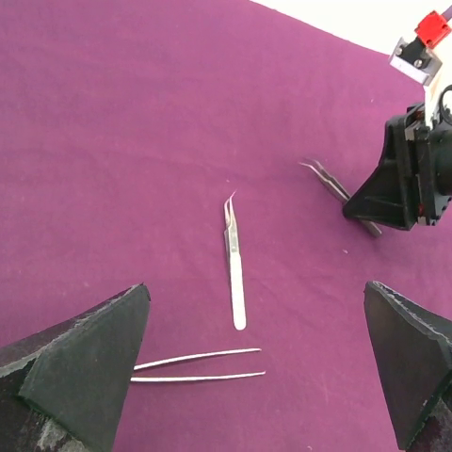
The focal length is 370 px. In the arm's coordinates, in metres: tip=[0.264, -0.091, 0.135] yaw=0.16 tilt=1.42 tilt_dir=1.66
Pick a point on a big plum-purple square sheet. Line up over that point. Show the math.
Big plum-purple square sheet: at (123, 115)
Where the gripper would land: (177, 356)
Offset right in the image ≈ -0.075 m
Offset up in the image ≈ 0.194 m
Image right, in the arm's axes = (cos(yaw), sin(yaw)) = (cos(0.16), sin(0.16)) = (0.987, 0.159)
Image up, in the arm's axes = (-sin(yaw), cos(yaw)) = (-0.159, 0.987)
Move = offset right · image right + offset up · image up = -0.075 · (0.987, 0.159) + 0.194 · (-0.159, 0.987) = (-0.105, 0.180) m
Target = tip + move = (0.264, -0.091) + (-0.105, 0.180) = (0.159, 0.089) m
Distance to move = √((-0.105)² + 0.180²) = 0.208 m
Lined up before moving (within 0.02 m)? 0.208 ≥ 0.02, so no
